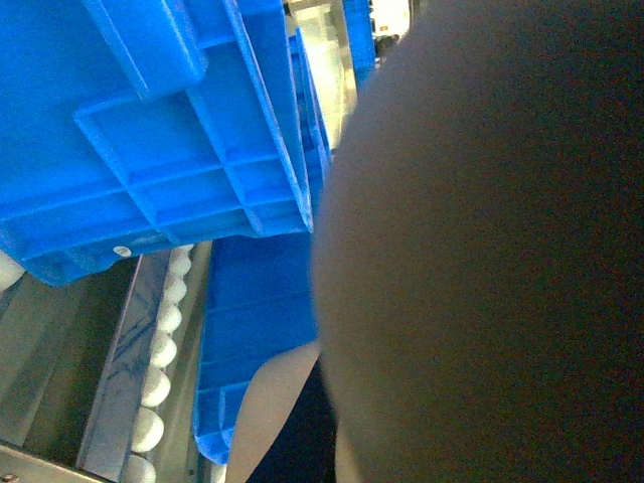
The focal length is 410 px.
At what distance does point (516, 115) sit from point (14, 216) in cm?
22.6

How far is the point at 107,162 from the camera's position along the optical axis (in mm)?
172

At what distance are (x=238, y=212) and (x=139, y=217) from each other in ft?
0.16

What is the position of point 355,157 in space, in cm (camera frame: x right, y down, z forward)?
(0.4, -1.5, 6.6)

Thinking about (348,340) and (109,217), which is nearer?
(348,340)

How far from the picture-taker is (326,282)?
0.07 meters

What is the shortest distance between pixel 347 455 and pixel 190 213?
157 mm

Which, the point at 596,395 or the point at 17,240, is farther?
the point at 17,240

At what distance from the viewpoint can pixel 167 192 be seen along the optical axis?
0.647 ft

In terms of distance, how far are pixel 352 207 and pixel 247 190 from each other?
14.9 cm

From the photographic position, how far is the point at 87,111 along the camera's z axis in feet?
0.50

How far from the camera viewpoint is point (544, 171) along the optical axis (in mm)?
46

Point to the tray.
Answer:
(264,292)

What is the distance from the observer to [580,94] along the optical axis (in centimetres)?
4.7

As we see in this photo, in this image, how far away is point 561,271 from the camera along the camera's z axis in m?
0.04

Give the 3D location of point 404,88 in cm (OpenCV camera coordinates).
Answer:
(1.1, -2.5, 6.2)

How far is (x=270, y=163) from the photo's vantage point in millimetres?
193

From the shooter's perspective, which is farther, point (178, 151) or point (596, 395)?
point (178, 151)
